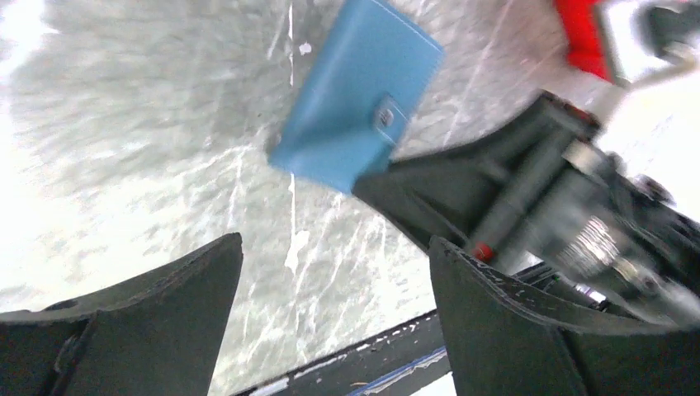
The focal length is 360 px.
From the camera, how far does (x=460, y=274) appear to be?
0.11m

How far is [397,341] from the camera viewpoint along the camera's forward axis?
1.215 feet

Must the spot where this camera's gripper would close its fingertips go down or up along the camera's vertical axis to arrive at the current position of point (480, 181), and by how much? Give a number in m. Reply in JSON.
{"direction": "up", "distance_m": 0.027}

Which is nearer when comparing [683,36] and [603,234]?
[683,36]

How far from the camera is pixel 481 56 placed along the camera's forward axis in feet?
0.90

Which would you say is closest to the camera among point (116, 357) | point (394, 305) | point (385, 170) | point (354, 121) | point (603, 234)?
point (116, 357)

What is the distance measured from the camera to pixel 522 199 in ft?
0.56

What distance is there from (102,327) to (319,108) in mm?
153

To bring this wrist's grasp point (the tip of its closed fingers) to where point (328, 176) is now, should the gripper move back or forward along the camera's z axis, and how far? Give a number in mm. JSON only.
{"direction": "forward", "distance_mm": 68}

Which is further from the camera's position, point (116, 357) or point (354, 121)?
point (354, 121)

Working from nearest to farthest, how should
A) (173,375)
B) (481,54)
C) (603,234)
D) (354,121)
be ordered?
(173,375) → (603,234) → (354,121) → (481,54)

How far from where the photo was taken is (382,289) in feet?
1.06

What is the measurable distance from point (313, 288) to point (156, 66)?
0.604ft

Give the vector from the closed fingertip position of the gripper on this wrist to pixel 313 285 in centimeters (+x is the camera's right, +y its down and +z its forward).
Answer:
(-2.2, 4.8, 12.8)

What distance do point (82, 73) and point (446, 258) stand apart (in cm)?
17.2

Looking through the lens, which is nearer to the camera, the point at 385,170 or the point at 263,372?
the point at 385,170

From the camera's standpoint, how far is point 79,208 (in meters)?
0.17

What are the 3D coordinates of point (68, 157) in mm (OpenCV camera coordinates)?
(-131, -20, 165)

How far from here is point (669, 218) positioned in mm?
170

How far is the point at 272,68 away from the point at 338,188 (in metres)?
0.08

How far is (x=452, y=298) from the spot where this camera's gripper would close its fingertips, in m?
0.05

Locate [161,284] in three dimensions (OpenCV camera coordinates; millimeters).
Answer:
(-48, 21, 91)

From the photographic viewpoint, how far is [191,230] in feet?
0.69

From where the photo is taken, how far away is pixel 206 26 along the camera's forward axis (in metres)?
0.17

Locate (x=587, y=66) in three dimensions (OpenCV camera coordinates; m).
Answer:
(0.221, -0.124, 0.327)

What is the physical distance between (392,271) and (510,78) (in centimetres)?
19.6

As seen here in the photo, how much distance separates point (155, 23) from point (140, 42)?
11mm
